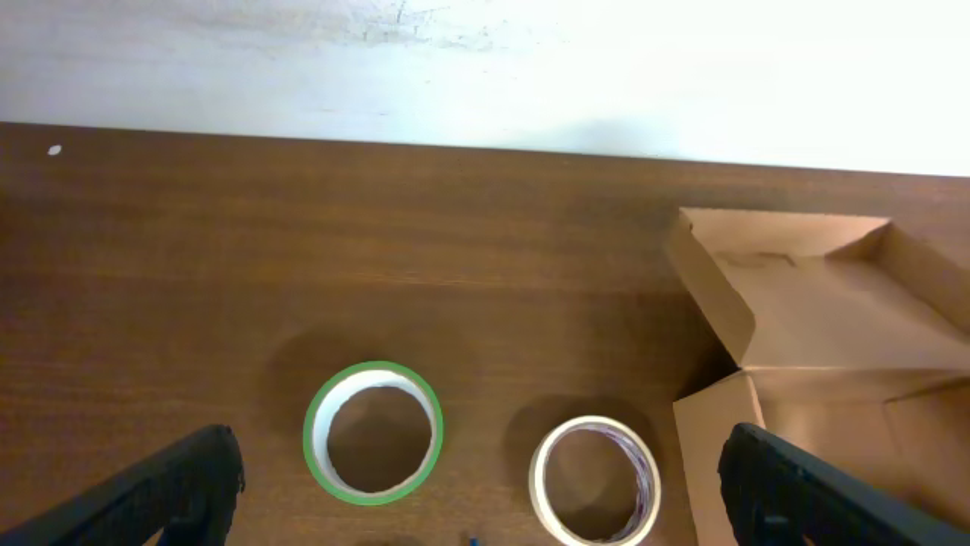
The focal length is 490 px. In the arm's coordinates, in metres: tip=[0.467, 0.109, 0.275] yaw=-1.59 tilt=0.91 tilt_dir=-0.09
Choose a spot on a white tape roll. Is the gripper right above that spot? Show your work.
White tape roll: pixel (594, 423)
Where the gripper would land: (446, 495)
Offset right in the image ≈ 0.106 m
Offset up in the image ≈ 0.048 m
Image right, in the arm's axes = (cos(yaw), sin(yaw)) = (cos(-1.59), sin(-1.59)) = (-0.019, -1.000)
Image up, in the arm's axes = (-sin(yaw), cos(yaw)) = (1.000, -0.019)
Move = offset right × image right + offset up × image up = 0.106 × (-0.019, -1.000) + 0.048 × (1.000, -0.019) = (0.046, -0.107) m
Target = tip + move = (0.467, 0.109) + (0.046, -0.107) = (0.513, 0.002) m
Distance to move = √(0.046² + (-0.107)²) = 0.116 m
Lined up (within 0.02 m)? 0.116 ≥ 0.02, so no
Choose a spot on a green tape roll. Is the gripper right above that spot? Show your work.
Green tape roll: pixel (369, 373)
Where the gripper would land: (446, 495)
Offset right in the image ≈ -0.056 m
Offset up in the image ≈ 0.073 m
Image right, in the arm's axes = (cos(yaw), sin(yaw)) = (cos(-1.59), sin(-1.59)) = (-0.019, -1.000)
Image up, in the arm's axes = (-sin(yaw), cos(yaw)) = (1.000, -0.019)
Move = offset right × image right + offset up × image up = -0.056 × (-0.019, -1.000) + 0.073 × (1.000, -0.019) = (0.074, 0.055) m
Target = tip + move = (0.467, 0.109) + (0.074, 0.055) = (0.541, 0.164) m
Distance to move = √(0.074² + 0.055²) = 0.092 m
Lined up (within 0.02 m)? 0.092 ≥ 0.02, so no
